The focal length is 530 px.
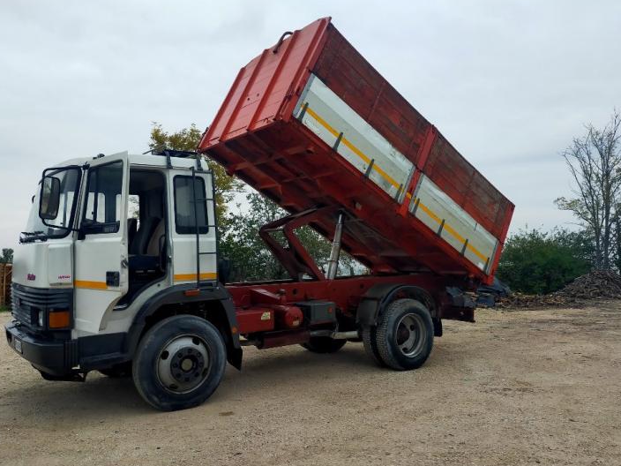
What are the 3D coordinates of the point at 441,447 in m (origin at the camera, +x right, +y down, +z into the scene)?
(1.11, 1.81, 4.44)

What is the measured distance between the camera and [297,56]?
6.33 meters

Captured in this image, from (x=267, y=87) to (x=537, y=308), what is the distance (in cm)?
1300

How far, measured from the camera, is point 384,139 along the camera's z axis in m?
6.75

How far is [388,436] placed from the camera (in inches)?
185

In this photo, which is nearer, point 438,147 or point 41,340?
point 41,340

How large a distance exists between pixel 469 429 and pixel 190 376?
285 centimetres

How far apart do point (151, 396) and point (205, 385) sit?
1.90 feet

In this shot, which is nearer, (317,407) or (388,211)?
(317,407)

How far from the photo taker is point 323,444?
454cm

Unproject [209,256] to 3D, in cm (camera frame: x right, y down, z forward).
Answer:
(-112, 26, 584)

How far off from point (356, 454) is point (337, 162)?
11.0 feet

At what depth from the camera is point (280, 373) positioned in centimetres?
741

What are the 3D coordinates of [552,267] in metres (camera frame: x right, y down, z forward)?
(9.46, 1.36, 20.73)

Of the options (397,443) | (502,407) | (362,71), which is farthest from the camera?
(362,71)

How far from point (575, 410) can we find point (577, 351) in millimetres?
3662

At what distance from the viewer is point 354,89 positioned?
21.3ft

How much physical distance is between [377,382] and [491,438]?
2.26 metres

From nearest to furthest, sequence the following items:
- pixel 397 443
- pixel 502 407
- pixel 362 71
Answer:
pixel 397 443, pixel 502 407, pixel 362 71

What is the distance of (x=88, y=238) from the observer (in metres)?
5.36

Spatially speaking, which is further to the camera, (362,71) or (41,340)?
(362,71)

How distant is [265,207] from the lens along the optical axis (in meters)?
17.4

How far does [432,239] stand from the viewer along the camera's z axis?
7.29 meters
